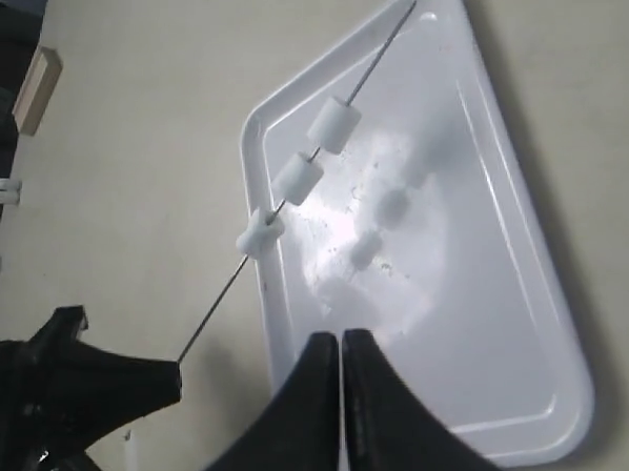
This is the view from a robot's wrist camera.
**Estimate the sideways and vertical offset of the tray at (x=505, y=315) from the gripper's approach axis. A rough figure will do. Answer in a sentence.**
It's 0.08 m to the right and 0.05 m down in the gripper's frame.

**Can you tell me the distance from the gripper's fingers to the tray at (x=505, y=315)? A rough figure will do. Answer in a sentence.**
Right now, the tray at (x=505, y=315) is 0.15 m from the gripper tips.

